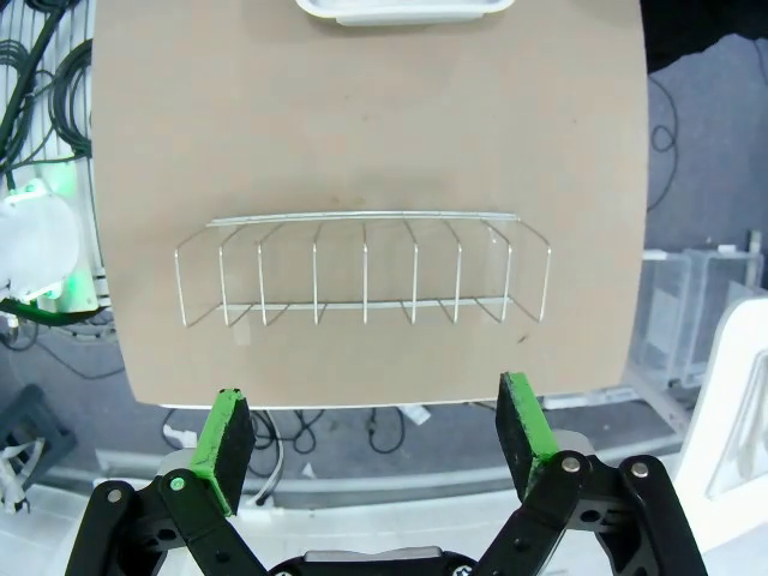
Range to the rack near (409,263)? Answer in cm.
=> 42.6 cm
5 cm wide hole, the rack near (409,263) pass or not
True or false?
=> false
